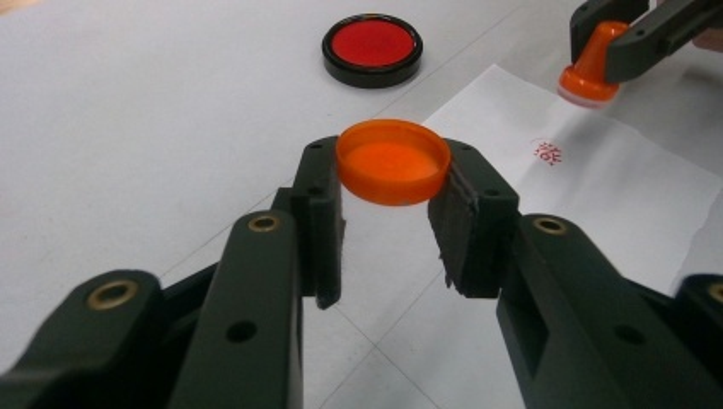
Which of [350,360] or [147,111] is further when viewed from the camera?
[147,111]

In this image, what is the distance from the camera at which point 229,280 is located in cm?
6.1

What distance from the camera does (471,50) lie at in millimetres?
268

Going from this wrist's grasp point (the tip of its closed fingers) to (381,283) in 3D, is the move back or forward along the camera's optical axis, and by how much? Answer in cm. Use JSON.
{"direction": "forward", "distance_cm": 6.1}

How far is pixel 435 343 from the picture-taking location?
15.4 cm

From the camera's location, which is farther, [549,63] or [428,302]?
[549,63]

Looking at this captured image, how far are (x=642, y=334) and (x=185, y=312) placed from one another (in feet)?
0.249

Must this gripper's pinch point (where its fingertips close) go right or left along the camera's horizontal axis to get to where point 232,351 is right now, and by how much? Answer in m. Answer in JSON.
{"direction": "left", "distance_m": 0.022}

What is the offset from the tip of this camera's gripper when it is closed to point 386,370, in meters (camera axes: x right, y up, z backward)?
(0.005, -0.071, -0.040)

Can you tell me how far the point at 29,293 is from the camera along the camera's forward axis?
16.6 centimetres

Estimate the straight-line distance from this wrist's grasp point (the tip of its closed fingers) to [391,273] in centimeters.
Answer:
7.4

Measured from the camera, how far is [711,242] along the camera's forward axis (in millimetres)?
180

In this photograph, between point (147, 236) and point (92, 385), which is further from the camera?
point (147, 236)

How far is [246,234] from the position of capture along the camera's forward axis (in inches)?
2.89

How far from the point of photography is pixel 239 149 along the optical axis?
0.215 meters

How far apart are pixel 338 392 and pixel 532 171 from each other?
0.152 metres

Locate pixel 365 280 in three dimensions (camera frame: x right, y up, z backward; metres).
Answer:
(0.002, -0.035, -0.170)

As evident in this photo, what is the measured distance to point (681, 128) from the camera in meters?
0.223

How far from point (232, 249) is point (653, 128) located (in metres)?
0.260

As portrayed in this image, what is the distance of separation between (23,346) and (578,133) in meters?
0.297

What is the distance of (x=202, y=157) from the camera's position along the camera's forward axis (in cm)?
21.1

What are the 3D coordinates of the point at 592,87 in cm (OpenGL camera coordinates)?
(10.7, 5.4, -17.0)

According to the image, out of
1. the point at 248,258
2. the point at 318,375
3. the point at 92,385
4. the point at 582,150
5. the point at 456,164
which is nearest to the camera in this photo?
the point at 92,385

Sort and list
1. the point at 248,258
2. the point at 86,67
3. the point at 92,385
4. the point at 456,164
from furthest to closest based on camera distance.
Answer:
the point at 86,67
the point at 456,164
the point at 248,258
the point at 92,385

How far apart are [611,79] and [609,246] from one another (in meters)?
0.078

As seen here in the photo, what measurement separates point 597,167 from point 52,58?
368 mm

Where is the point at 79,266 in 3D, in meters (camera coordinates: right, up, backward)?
(-0.133, -0.029, -0.173)
